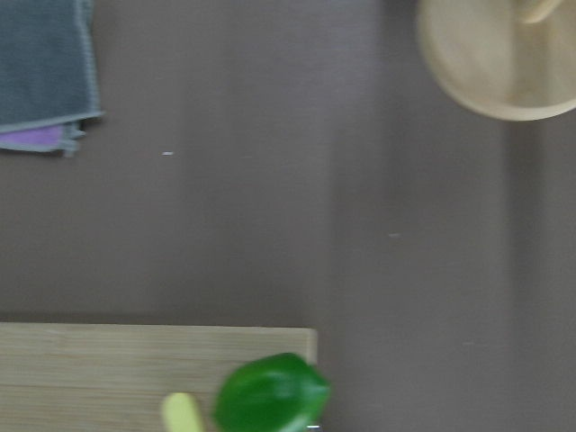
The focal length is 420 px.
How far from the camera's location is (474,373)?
0.293 meters

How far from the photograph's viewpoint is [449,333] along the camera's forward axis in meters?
0.296

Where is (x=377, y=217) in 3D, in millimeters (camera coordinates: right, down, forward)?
(65, 2, 305)

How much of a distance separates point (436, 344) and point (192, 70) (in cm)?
27.3

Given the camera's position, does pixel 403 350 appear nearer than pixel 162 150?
Yes

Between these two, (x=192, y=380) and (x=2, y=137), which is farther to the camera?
(x=2, y=137)

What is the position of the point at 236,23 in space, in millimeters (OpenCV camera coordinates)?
(-41, -148, 322)

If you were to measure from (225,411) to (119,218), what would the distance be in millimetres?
164

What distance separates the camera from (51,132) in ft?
1.060

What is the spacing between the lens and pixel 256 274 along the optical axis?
1.007ft

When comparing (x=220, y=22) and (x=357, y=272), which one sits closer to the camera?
(x=357, y=272)

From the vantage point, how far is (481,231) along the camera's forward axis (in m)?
0.300

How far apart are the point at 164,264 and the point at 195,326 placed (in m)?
0.054

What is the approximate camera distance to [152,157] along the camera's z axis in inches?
12.54

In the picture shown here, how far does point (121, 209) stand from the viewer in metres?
0.317

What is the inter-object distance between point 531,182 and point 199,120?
9.81 inches

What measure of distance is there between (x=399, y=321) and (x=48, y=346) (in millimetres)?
250

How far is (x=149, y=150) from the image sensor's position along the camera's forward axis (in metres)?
0.319

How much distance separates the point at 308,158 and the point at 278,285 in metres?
0.097

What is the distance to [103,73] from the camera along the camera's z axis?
326 mm

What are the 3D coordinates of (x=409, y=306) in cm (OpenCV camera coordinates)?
(8.7, 6.6, 29.9)
